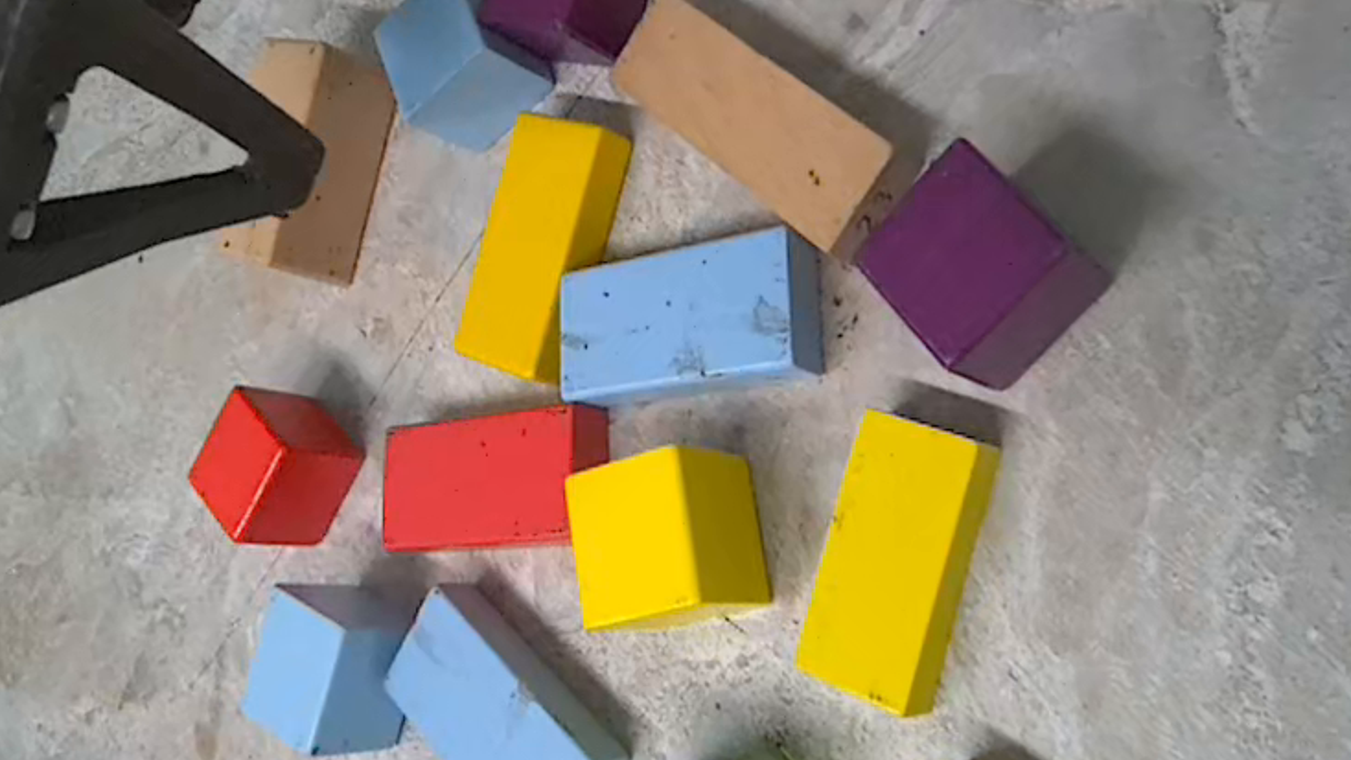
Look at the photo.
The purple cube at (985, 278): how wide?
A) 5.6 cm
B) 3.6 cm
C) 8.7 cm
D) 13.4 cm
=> B
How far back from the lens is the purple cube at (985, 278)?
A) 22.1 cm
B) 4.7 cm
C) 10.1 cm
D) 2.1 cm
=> A
